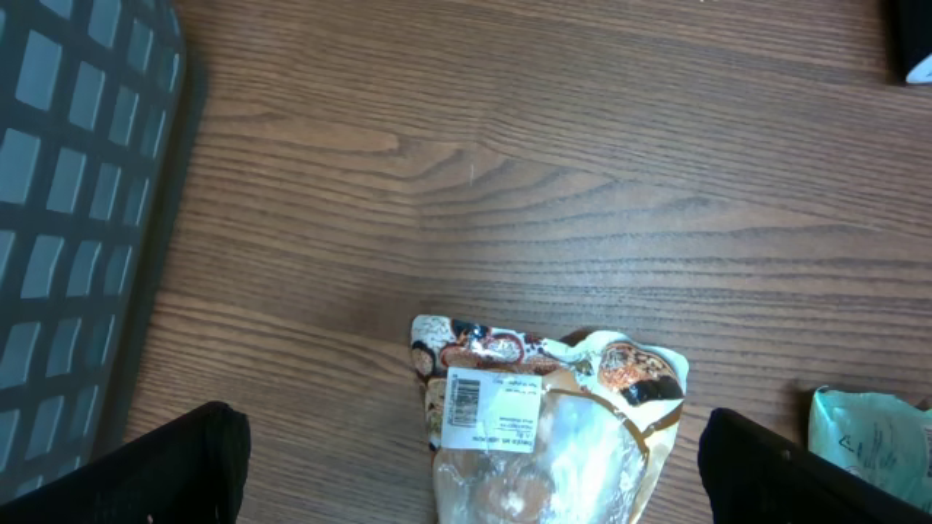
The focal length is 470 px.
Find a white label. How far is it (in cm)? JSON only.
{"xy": [492, 399], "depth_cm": 24.0}
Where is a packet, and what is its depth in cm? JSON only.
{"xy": [551, 414], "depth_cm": 24.7}
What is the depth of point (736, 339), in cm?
26.7
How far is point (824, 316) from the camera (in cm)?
26.5
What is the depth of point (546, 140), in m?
0.280
